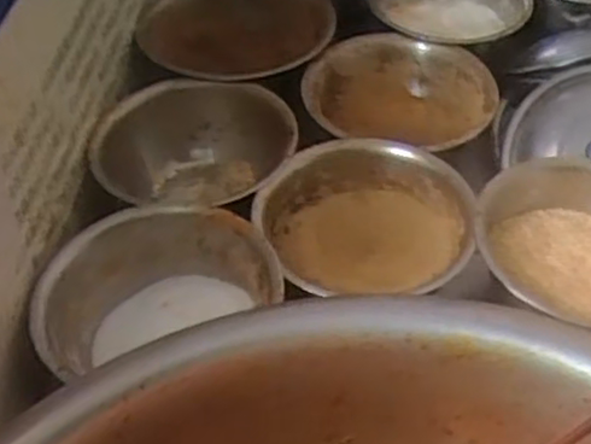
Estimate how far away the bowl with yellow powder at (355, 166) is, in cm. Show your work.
Edge pixels: (251, 217), (474, 217)
Real size ~ 18.9 cm
Size in the image = 474 - 251 = 223 px
Focal length ~ 820 px
Depth = focal length * real size / size in the image = 820 * 18.9 / 223 = 69.5 cm
